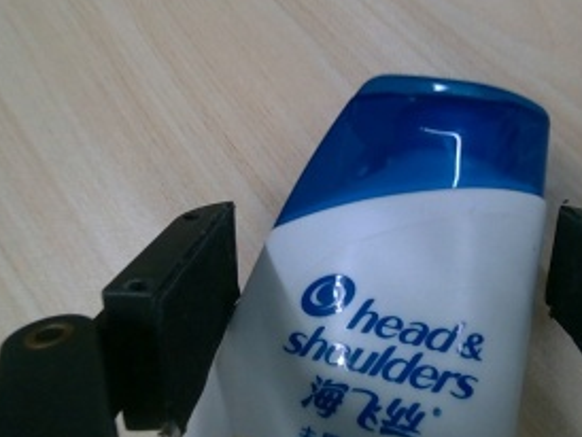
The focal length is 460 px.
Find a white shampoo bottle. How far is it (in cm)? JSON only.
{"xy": [398, 357], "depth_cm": 8.0}
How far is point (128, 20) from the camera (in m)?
0.142
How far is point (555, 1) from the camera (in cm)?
13.0
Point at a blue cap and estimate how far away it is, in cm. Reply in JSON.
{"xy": [430, 151], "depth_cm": 7.7}
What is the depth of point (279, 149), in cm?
12.6
